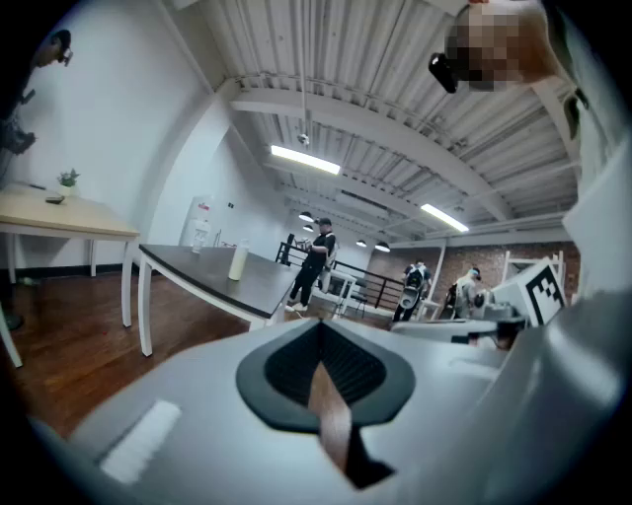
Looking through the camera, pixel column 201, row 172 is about one hundred sixty centimetres away.
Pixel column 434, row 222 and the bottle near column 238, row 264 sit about four hundred thirty-nine centimetres from each other.
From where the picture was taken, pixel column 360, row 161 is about two hundred fifty-five centimetres away.
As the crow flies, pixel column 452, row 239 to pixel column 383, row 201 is two hundred twenty-four centimetres.
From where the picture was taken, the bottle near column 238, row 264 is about sixty-six centimetres away.
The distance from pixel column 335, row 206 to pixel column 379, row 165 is two hundred twenty-eight centimetres.
